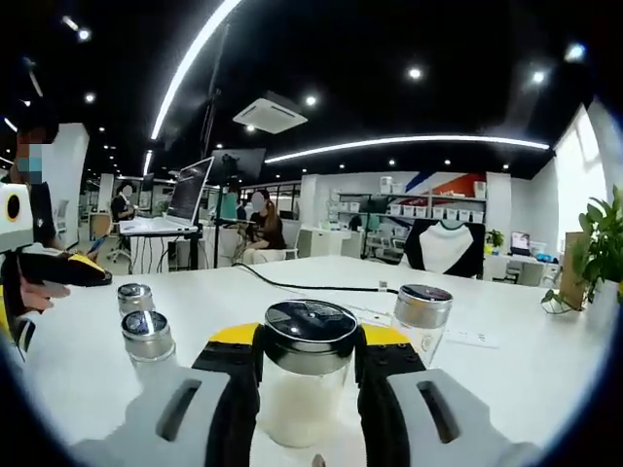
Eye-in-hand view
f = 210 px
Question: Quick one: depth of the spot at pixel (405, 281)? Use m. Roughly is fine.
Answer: 0.65 meters

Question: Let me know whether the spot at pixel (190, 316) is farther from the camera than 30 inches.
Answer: no

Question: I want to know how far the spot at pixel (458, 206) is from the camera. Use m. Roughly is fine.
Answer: 3.81 meters

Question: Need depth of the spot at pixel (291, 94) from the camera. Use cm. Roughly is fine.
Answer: 272 centimeters

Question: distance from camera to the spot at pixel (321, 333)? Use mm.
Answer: 99 millimeters

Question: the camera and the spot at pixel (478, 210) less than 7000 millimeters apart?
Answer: yes

